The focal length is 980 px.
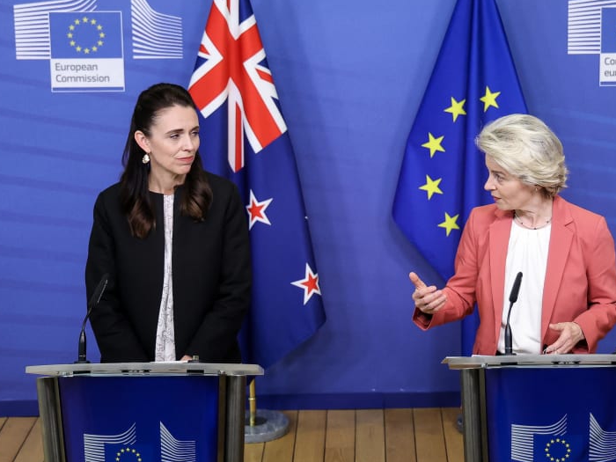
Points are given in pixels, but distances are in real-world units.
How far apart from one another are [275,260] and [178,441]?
1.95 meters

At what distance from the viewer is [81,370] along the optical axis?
7.36ft

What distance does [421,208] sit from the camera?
13.9ft

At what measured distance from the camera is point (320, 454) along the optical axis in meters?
4.15

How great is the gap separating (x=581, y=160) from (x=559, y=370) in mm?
2382

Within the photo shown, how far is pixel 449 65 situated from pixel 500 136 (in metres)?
1.38

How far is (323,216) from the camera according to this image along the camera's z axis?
14.7 feet

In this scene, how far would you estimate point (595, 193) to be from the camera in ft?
14.5

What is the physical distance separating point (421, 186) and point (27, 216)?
1.79 metres

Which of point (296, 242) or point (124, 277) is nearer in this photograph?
point (124, 277)

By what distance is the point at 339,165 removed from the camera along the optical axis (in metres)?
4.45

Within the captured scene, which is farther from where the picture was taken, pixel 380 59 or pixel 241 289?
pixel 380 59

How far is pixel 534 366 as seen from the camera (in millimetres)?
2188

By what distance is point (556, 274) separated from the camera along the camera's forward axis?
2.80 m

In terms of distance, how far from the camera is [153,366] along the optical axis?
2.21m

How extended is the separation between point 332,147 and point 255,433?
132cm

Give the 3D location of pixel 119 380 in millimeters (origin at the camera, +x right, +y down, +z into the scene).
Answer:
(-428, 339, 2244)

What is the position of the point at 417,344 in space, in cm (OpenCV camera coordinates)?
(51, 53, 460)

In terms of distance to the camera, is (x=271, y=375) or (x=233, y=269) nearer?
(x=233, y=269)

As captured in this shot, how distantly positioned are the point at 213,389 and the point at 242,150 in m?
1.98

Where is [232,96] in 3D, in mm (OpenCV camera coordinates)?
(-315, -563, 4101)
